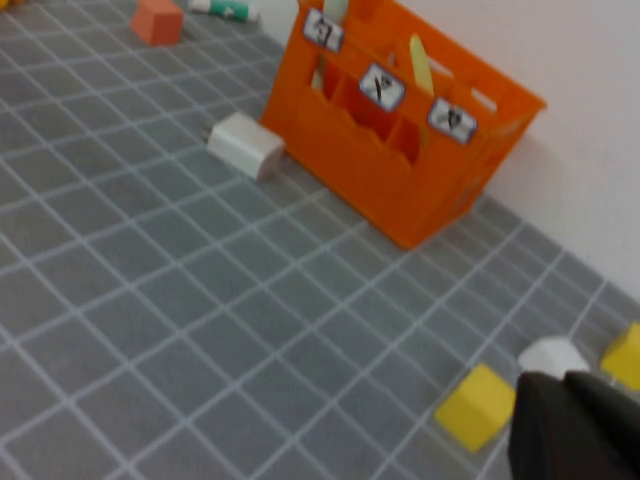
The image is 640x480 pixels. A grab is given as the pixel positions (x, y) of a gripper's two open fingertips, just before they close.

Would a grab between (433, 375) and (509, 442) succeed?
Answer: Yes

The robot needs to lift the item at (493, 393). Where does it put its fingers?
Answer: [[434, 384], [502, 442]]

